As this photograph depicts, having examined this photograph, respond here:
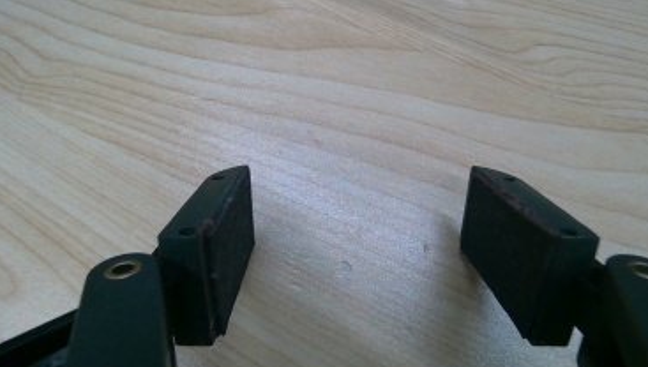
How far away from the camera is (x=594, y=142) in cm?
12.8

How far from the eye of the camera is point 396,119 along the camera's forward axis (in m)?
0.133

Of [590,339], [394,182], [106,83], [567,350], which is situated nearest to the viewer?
[590,339]

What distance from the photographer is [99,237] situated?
0.115 m

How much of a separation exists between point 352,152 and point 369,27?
0.060 metres

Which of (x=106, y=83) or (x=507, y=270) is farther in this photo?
(x=106, y=83)

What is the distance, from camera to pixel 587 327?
2.52 inches

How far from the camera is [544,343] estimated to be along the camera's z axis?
0.071 metres

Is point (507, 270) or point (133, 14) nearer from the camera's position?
point (507, 270)

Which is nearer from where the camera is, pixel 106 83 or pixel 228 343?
pixel 228 343

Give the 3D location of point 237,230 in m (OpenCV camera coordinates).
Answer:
(-0.018, 0.010, 0.082)

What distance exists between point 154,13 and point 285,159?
0.092 m

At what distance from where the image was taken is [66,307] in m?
0.106

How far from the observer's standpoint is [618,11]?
0.519 ft

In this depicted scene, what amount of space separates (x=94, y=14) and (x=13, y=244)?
10.0 cm

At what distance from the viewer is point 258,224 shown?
11.6 centimetres

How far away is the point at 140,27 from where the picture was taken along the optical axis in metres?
0.156

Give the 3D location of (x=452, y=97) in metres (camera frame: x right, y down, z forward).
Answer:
(0.046, -0.031, 0.137)

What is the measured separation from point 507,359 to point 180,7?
17.2cm

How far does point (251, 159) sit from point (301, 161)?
0.64 inches

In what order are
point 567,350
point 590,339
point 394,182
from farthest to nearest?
point 394,182 → point 567,350 → point 590,339

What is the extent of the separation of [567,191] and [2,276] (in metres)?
0.170

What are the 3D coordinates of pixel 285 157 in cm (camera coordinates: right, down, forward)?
(-1.3, -0.8, 12.6)
